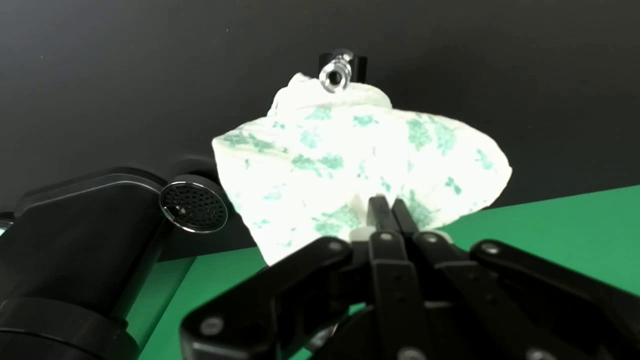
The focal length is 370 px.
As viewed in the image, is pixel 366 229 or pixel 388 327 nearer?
pixel 388 327

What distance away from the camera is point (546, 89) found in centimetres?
38.2

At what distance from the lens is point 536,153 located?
0.432m

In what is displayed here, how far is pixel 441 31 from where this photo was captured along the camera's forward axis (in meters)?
0.353

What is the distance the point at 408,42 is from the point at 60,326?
16.19 inches

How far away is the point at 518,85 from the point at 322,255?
0.357 m

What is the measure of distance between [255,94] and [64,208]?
1.015 feet

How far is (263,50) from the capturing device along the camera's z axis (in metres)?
0.375

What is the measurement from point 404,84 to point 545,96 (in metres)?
0.148

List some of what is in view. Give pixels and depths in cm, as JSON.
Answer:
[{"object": "cloth", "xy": [344, 145], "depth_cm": 17.2}, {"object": "stud", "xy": [335, 74], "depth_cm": 19.3}]

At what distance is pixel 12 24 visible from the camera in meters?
0.376

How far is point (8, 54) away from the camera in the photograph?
397 millimetres

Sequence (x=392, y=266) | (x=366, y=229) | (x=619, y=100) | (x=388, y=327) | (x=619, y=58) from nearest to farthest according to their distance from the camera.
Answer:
1. (x=388, y=327)
2. (x=392, y=266)
3. (x=366, y=229)
4. (x=619, y=58)
5. (x=619, y=100)

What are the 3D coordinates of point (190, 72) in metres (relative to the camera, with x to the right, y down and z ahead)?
(-0.142, -0.118, 0.396)

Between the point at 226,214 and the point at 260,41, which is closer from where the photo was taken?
the point at 260,41

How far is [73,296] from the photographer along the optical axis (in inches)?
14.02

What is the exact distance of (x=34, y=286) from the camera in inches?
14.26

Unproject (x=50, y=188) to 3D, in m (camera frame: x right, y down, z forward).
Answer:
(-0.382, 0.010, 0.516)
